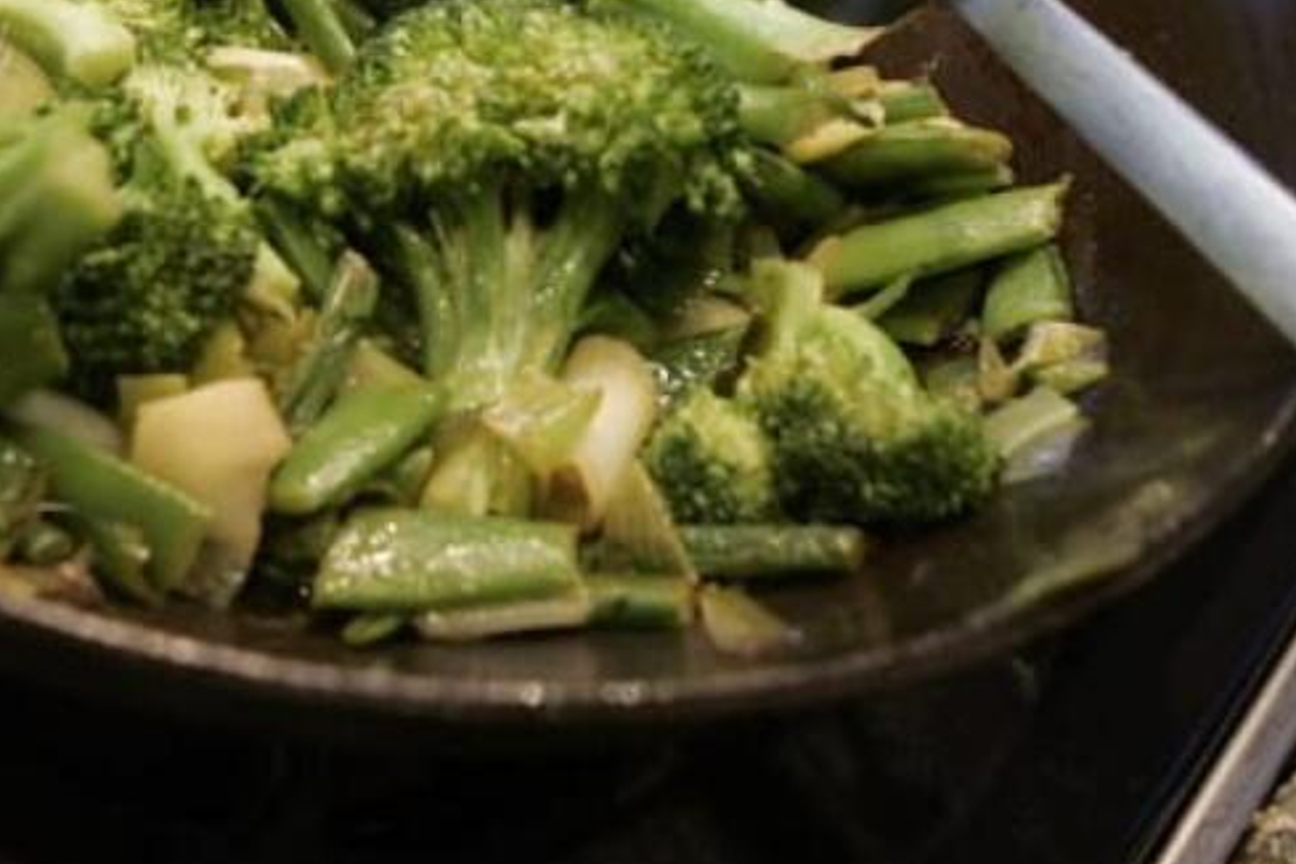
<question>The wok rim closer than 50cm to the lens?</question>
<answer>yes</answer>
<question>Please report the distance between the lens and the broccoli floret near x=504, y=168. No need to be exact.</question>
<answer>around 48cm</answer>
<question>i need the depth for the spot at x=841, y=589
No need to be exact.</question>
<answer>around 45cm</answer>
<question>How far from the camera would you say the spot at x=91, y=234 is? No need to be exact.</question>
<answer>around 45cm</answer>
<question>Estimate depth: the spot at x=539, y=579. No need to be exact.</question>
<answer>around 44cm</answer>
